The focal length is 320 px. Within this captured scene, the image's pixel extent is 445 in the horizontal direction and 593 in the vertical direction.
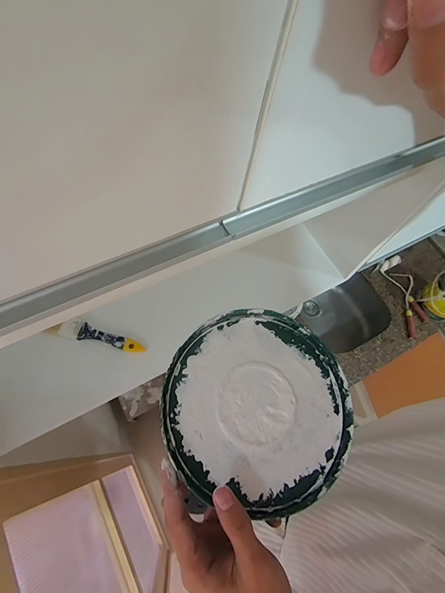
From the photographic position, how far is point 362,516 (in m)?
0.321

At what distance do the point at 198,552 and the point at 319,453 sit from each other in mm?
126

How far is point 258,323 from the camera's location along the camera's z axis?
32.3cm

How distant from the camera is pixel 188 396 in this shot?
286 millimetres

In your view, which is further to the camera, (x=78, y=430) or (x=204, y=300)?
(x=78, y=430)

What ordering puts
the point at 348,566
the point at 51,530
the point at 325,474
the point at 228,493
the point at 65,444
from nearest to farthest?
the point at 228,493 → the point at 325,474 → the point at 348,566 → the point at 65,444 → the point at 51,530

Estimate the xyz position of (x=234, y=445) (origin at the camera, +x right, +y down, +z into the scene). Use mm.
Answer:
(10, 129, 276)

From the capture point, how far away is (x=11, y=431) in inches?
18.80

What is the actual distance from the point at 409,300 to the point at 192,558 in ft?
4.589

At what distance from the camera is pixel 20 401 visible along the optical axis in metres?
0.494

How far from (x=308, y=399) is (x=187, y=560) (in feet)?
0.523

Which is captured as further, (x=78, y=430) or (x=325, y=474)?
(x=78, y=430)

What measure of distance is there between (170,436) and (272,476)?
9.4cm

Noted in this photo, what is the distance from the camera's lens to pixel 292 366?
12.31 inches

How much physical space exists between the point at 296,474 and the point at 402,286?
1.325 metres

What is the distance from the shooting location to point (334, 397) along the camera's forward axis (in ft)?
1.008

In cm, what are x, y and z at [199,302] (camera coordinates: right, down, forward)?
(-4.3, 1.2, 58.4)

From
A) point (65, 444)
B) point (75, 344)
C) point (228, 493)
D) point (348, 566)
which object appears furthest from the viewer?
point (65, 444)

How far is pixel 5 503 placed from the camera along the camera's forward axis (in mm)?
457

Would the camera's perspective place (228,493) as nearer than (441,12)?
No

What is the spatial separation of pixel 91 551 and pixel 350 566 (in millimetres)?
1356

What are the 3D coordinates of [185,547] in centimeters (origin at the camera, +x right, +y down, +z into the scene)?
(-2.8, 18.6, 23.7)

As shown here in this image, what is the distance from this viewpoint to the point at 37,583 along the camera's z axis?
1002mm
